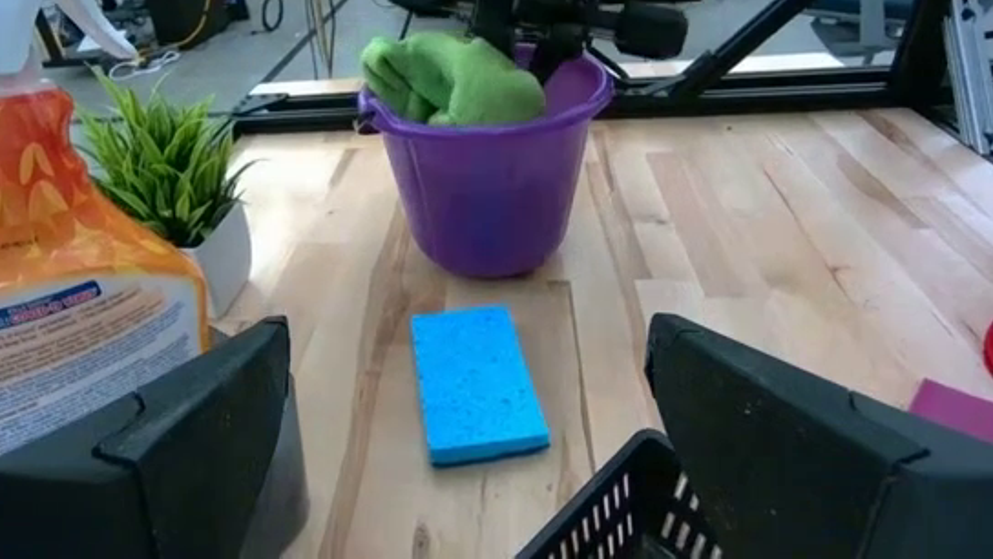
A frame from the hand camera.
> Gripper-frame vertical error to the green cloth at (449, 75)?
Up: 2.4cm
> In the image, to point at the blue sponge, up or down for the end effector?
Down
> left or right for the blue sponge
Right
